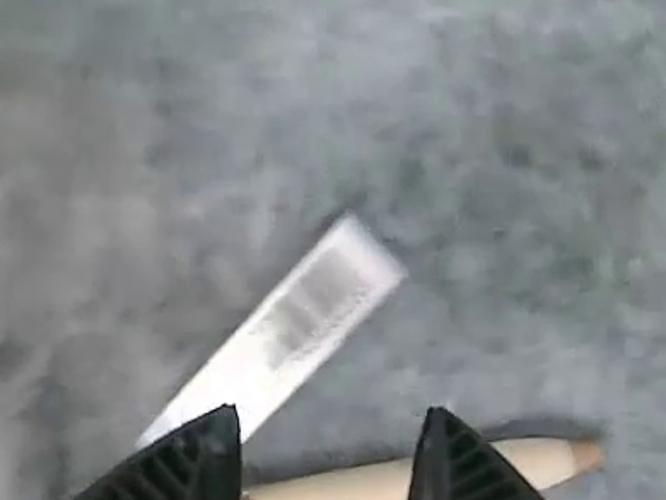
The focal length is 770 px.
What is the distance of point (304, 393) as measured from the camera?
15.9 centimetres

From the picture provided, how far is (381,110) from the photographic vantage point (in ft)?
0.49

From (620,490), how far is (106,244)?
116 mm

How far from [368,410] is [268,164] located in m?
0.05

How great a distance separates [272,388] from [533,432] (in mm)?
54

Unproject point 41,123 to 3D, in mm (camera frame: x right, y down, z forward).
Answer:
(-60, -26, 161)

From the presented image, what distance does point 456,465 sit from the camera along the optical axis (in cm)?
11.3

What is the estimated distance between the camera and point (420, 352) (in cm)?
15.5

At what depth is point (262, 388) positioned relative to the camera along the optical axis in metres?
0.16

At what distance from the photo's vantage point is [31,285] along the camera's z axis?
16.5 cm

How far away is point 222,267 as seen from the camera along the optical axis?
0.16m

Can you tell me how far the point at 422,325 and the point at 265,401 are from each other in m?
0.04

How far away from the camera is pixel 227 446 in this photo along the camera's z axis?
0.390 ft

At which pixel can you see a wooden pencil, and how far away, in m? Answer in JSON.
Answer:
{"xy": [342, 499], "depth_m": 0.155}

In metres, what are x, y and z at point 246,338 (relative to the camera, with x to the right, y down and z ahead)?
(-0.018, 0.019, 0.159)
